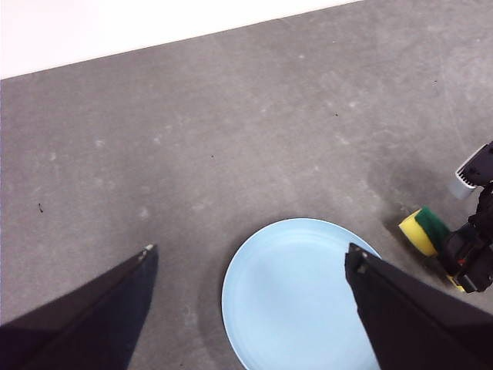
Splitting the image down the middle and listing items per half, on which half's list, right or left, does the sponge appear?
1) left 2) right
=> 2
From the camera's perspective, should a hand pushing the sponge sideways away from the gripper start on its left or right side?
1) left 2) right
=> 1
